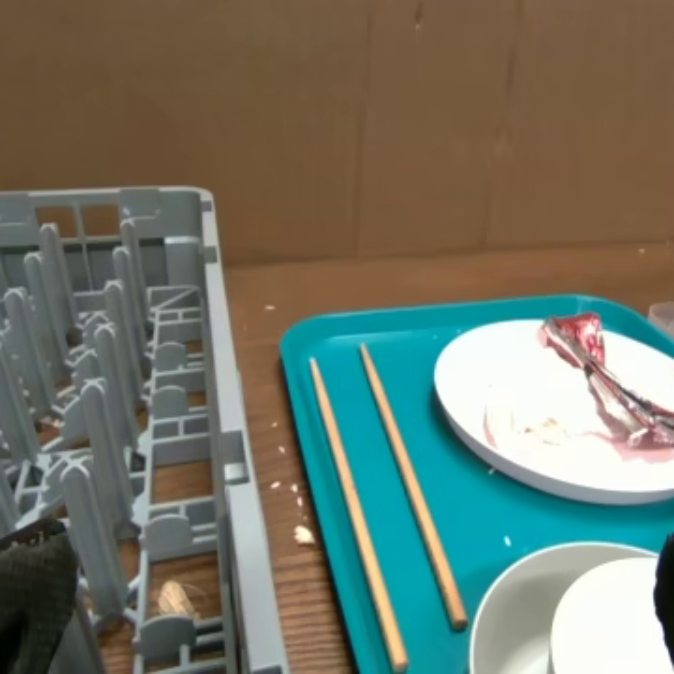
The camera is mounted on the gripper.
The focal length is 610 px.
Prompt: Along the direction of approach, how far does the white plate located at (493, 354) lie ahead of the tips?
Response: Around 322 mm

Prompt: Where does the white plate located at (493, 354) sit, left or right, with respect to the gripper?
Response: Right

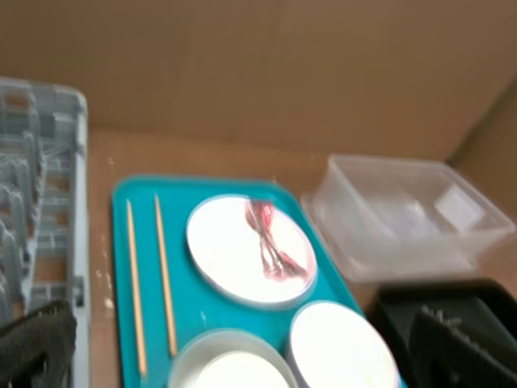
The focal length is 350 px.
Prompt: Along the direction of approach, how far does the white plate located at (226, 244) lie ahead of the tips?
Response: Around 338 mm

Prompt: Where does the white plate located at (226, 244) sit, left or right, with respect to the gripper?
Response: Left

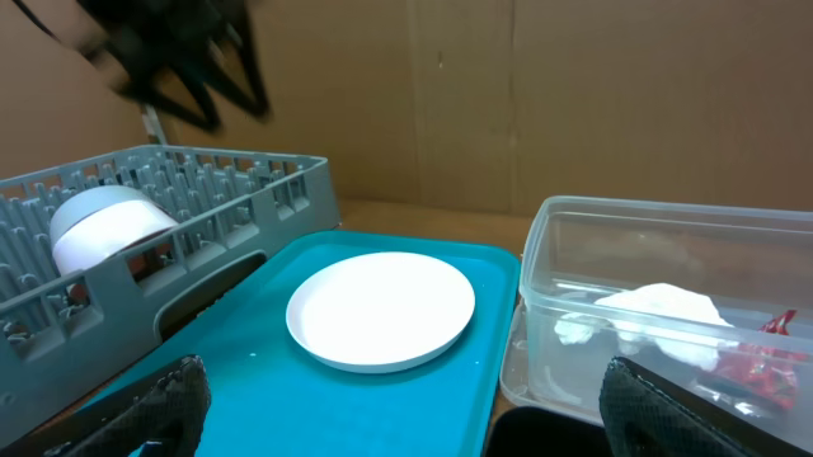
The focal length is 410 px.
Prompt: Along the direction of approach, how far does the white plate located at (379, 311) lie ahead of the tips?
Response: Around 275 mm

Prompt: Where does the white plate located at (379, 311) sit, left or right, with respect to the gripper?
Response: Left

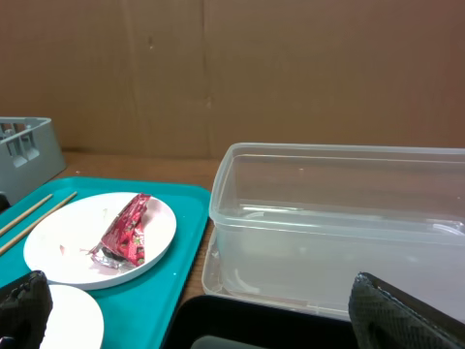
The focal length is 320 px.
Prompt: Along the direction of approach, how far does the white plate located at (73, 228) lie ahead of the tips?
Response: Around 285 mm

Prompt: Where does the white plate located at (73, 228) sit, left or right, with respect to the gripper?
Response: Left

